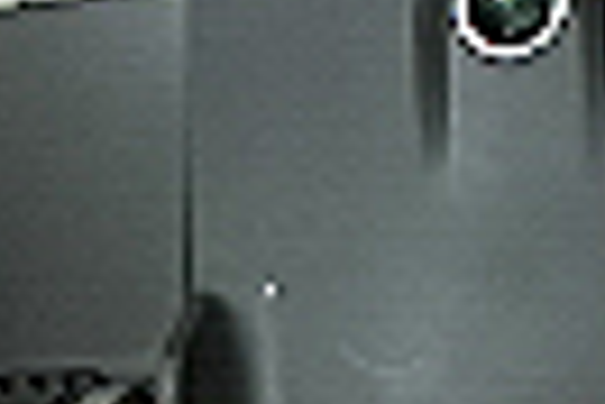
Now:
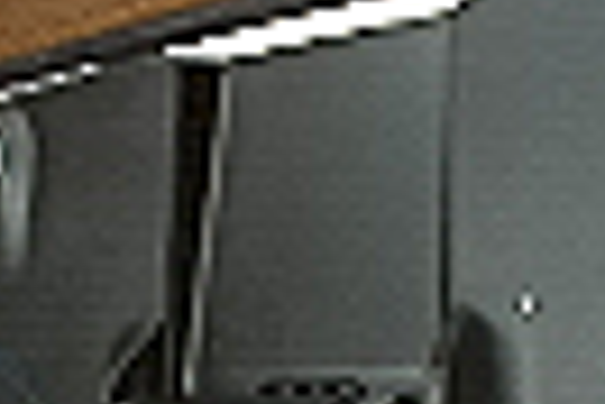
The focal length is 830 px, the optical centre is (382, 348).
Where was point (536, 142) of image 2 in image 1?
[275, 122]
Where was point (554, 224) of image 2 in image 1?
[293, 208]
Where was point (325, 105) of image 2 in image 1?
[59, 71]
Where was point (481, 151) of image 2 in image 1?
[219, 130]
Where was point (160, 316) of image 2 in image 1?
out of view
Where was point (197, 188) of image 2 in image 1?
out of view
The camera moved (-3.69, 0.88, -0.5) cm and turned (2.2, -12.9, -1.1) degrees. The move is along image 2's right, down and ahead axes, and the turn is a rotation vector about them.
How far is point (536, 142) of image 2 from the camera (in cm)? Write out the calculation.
Same point in image 1: (275, 122)
Lens distortion: small
With the camera's turn undone = (275, 122) rotated by (-2.2, 12.9, 1.1) degrees = (467, 156)
Parallax in x = 467 − 536 = -69 px
Pixels from centre = 467 − 382 = 85 px
Depth = (focal length × move right − pixels from centre × move ahead) / parallax = (830 × (-3.69) − 85 × (-0.5)) / (-69) = (-3062.7 − (-42.5)) / (-69) = -3020.2 / (-69) = 43.8 cm
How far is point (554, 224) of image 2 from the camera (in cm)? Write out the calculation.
Same point in image 1: (293, 208)
Lens distortion: small
With the camera's turn undone = (293, 208) rotated by (-2.2, 12.9, 1.1) degrees = (483, 241)
Parallax in x = 483 − 554 = -71 px
Pixels from centre = 483 − 382 = 101 px
Depth = (focal length × move right − pixels from centre × move ahead) / parallax = (830 × (-3.69) − 101 × (-0.5)) / (-71) = (-3062.7 − (-50.5)) / (-71) = -3012.2 / (-71) = 42.4 cm
